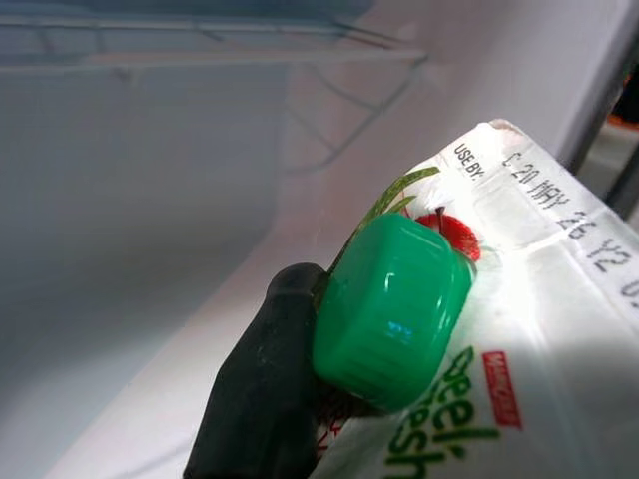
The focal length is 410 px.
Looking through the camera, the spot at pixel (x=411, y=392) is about 65mm away.
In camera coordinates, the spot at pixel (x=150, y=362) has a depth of 277mm.
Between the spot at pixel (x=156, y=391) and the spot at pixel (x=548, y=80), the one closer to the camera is the spot at pixel (x=548, y=80).
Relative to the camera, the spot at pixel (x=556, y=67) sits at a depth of 210mm.
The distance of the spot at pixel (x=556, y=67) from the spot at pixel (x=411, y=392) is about 215mm.
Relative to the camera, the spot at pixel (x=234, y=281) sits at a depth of 345mm.
